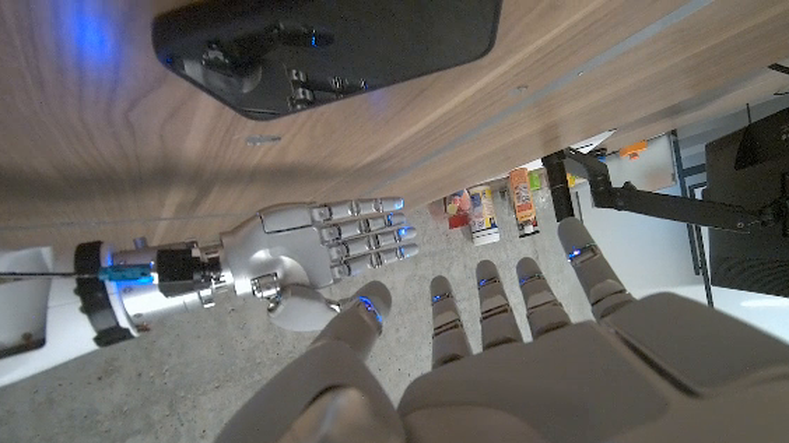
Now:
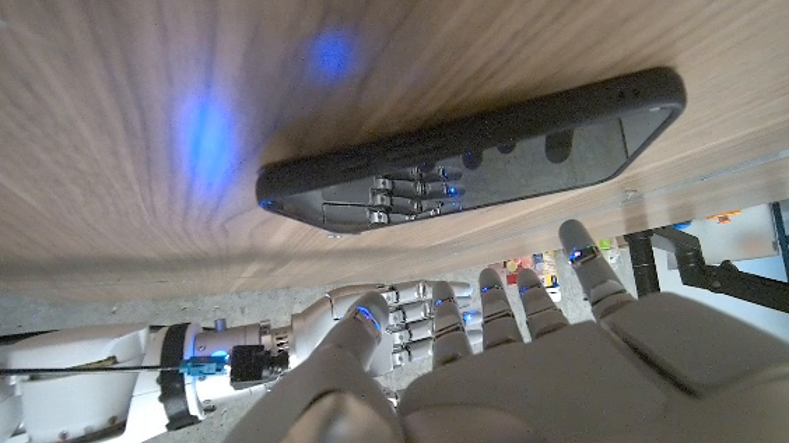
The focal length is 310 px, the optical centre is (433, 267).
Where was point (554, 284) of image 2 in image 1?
[492, 225]
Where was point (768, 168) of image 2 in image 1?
[628, 62]
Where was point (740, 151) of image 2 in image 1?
[597, 36]
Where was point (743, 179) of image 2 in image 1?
[614, 76]
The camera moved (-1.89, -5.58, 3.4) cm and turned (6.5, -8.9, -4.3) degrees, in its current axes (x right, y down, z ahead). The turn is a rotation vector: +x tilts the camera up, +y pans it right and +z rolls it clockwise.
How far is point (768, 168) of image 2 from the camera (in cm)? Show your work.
Same point in image 1: (628, 62)
Lens distortion: small, but non-square pixels can throw off triangulation
Depth by eye ≈ 23.0 cm
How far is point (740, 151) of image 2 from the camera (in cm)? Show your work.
Same point in image 1: (597, 36)
Lens distortion: small, but non-square pixels can throw off triangulation
Depth by eye ≈ 18.7 cm
